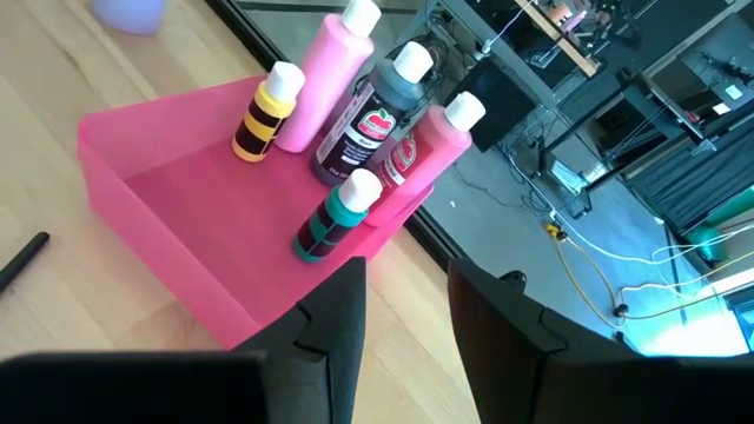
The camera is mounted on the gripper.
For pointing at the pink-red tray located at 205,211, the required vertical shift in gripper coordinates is down.
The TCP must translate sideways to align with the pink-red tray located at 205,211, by 15.0 centimetres left.
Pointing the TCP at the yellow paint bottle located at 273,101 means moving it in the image up.
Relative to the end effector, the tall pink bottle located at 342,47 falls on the left.
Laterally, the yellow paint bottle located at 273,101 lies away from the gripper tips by 9.6 centimetres left.
